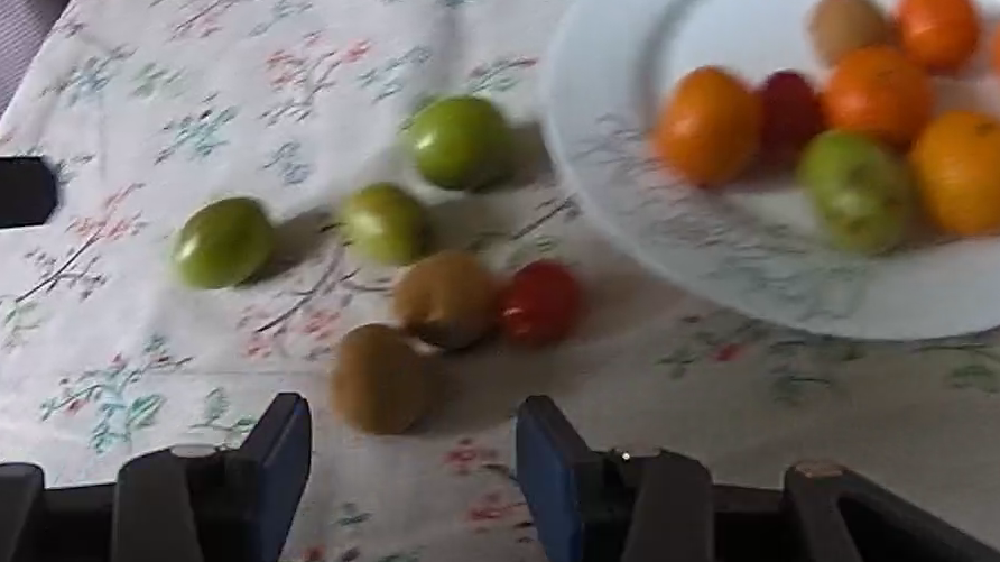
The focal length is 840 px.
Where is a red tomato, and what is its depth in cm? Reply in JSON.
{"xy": [540, 302], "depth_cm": 21.2}
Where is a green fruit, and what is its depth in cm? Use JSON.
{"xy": [858, 185], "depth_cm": 18.2}
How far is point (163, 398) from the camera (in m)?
0.254
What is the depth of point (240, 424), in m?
0.237
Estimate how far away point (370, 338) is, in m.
0.216
